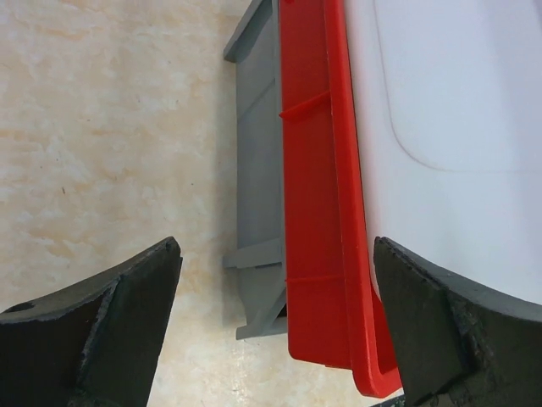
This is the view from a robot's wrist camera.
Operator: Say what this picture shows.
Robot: A red plastic bin with a grey plastic piece beside it and a smooth white object on its other side, on a cream mottled surface, with two dark gripper fingers in the foreground.
Operator: which is deeper the red bin near (322,212) or the grey bin near (258,170)
Robot: the grey bin
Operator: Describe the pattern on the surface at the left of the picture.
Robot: It has a mottled, marble-like pattern in cream and light tan.
Operator: Which of these is closer to the viewer: the spot at pixel (119,387) or the spot at pixel (366,37)?
Robot: the spot at pixel (119,387)
Operator: Range to the spot at pixel (336,47)?
Robot: 10.1 in
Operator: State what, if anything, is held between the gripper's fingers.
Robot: The gripper's fingers are open and don't appear to be holding anything.
Operator: depth from camera for the spot at pixel (30,283)
Robot: 13.1 in
